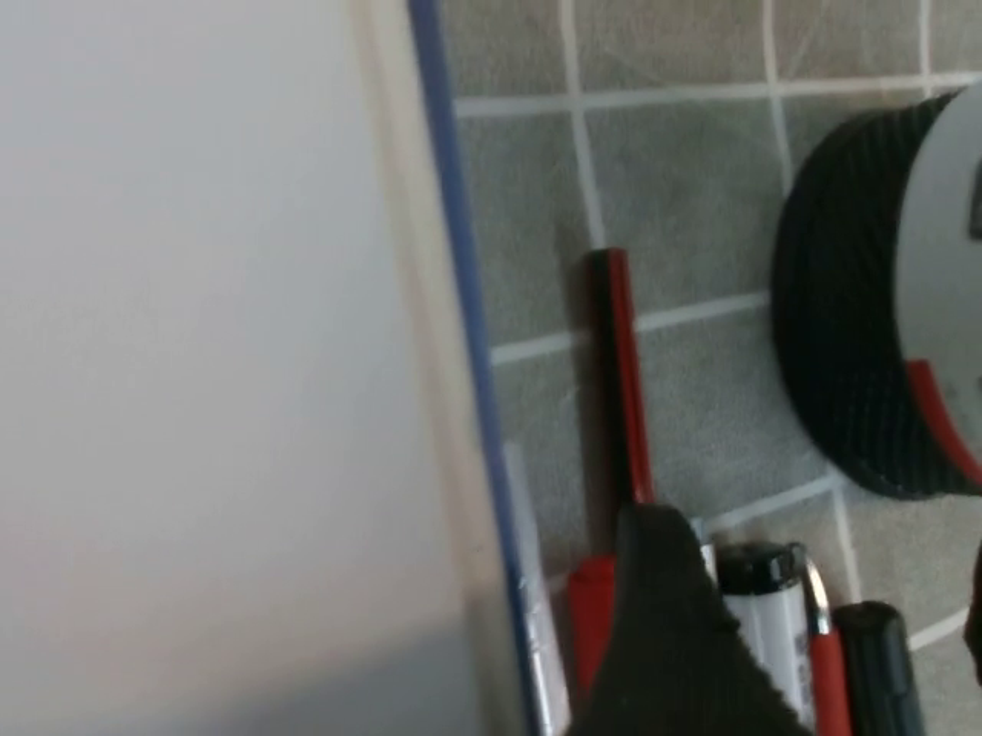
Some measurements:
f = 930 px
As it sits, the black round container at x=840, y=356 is 1.0 inches tall.
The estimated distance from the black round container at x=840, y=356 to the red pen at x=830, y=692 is 2.4 inches.
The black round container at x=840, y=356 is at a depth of 6.7 inches.
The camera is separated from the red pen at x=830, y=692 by 6.7 inches.
